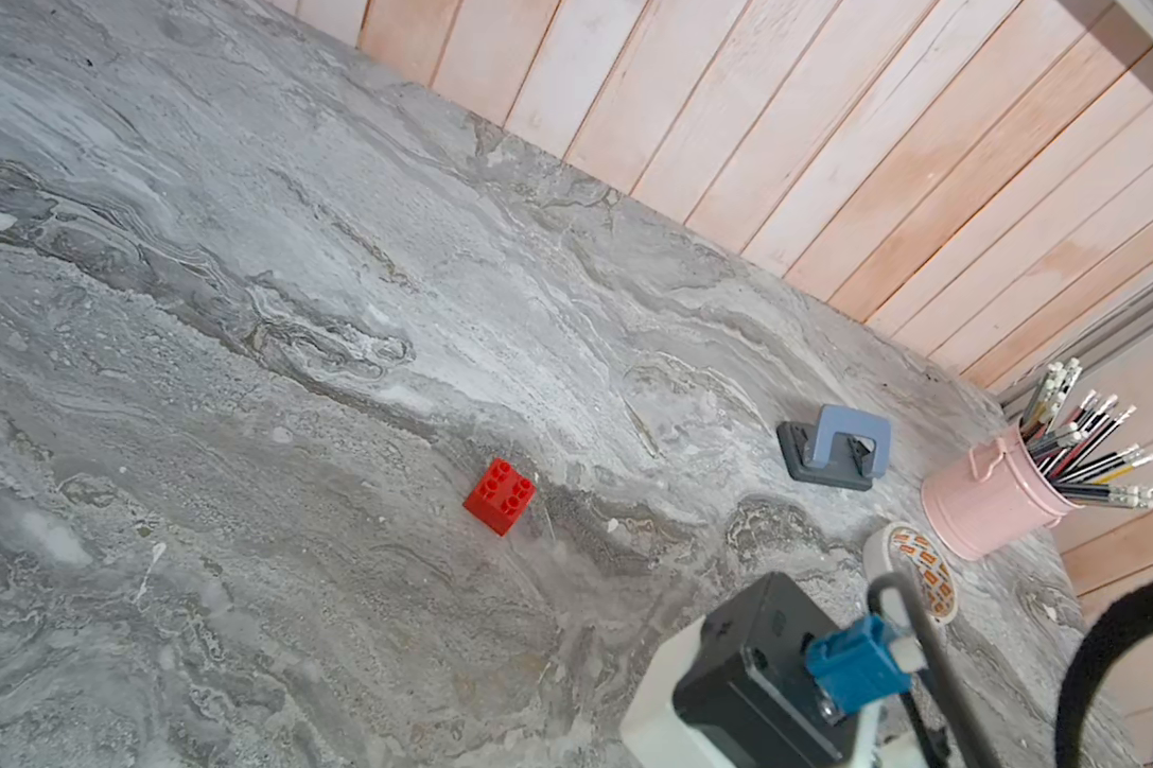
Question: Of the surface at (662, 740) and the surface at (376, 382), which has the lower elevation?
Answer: The surface at (376, 382).

